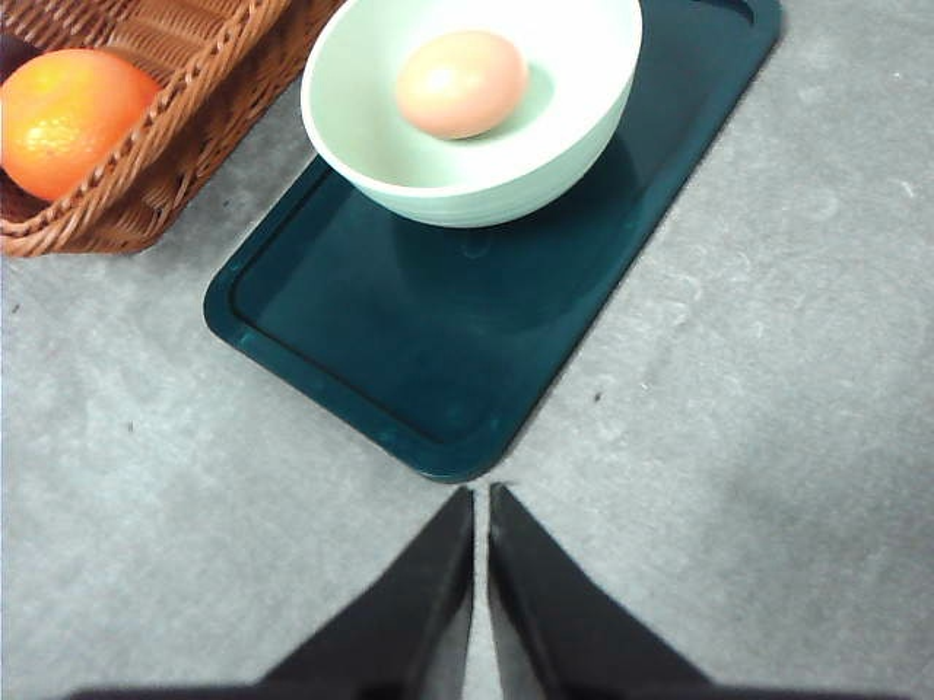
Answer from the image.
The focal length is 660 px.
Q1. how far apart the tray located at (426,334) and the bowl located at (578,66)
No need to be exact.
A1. From the tray located at (426,334) to the bowl located at (578,66) it is 13 centimetres.

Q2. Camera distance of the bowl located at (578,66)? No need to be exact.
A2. The estimated depth of the bowl located at (578,66) from the camera is 28 centimetres.

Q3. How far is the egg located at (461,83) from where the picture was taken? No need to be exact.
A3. The distance between the camera and the egg located at (461,83) comes out to 27 centimetres.

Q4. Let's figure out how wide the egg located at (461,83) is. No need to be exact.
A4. The real width of the egg located at (461,83) is roughly 6 centimetres.

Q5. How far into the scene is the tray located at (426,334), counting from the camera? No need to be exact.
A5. The tray located at (426,334) appears at a camera distance of 27 centimetres.

